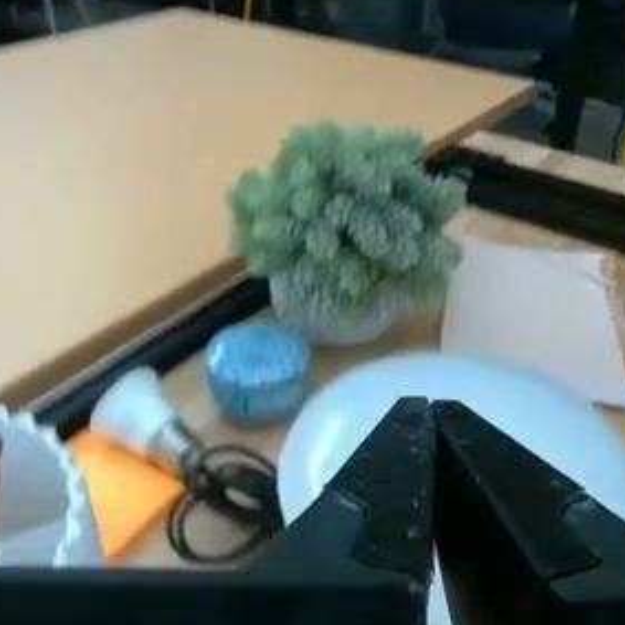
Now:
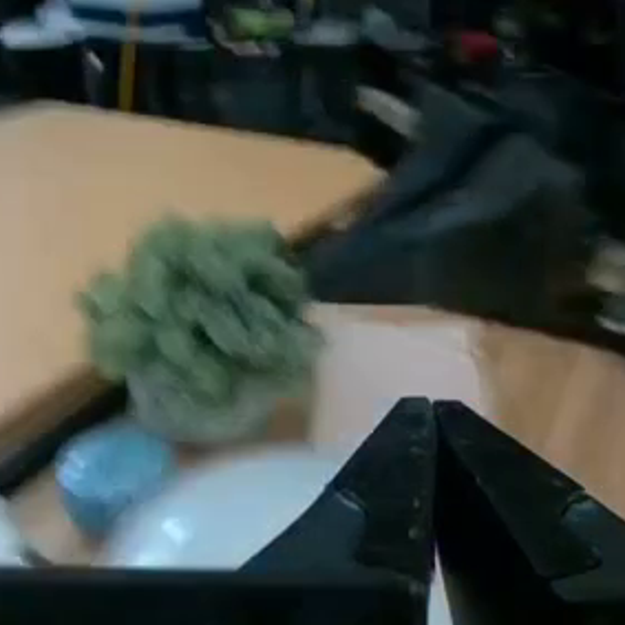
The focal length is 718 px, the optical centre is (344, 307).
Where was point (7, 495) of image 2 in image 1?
[164, 376]
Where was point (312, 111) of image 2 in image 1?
[434, 29]
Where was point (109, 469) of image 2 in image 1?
[253, 361]
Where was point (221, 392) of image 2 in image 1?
[361, 293]
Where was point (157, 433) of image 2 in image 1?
[299, 330]
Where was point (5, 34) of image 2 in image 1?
out of view
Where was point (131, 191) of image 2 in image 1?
[261, 99]
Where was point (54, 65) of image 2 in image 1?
out of view
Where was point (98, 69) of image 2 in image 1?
out of view
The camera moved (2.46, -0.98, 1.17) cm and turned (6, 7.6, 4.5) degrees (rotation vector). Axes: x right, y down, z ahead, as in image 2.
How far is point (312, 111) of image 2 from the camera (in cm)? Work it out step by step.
Match in image 1: (434, 29)
Lens distortion: small
Without the rotation = (434, 29) rotated by (-6, -7.6, -4.5) degrees = (319, 111)
Parallax in x = 319 - 312 = 7 px, too small to triangulate
Estimated depth ≈ 261.3 cm
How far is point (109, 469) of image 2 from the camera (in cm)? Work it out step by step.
Match in image 1: (253, 361)
Lens distortion: small
Without the rotation = (253, 361) rotated by (-6, -7.6, -4.5) degrees = (160, 451)
Parallax in x = 160 - 109 = 51 px
Pixels from centre = 160 - 344 = -184 px
Depth = (focal length * move right - pixels from centre * move ahead) / parallax = (718 * 2.46 - (-184) * 1.17) / 51 = (1766.28 - (-215.28)) / 51 = 1981.56 / 51 = 38.9 cm
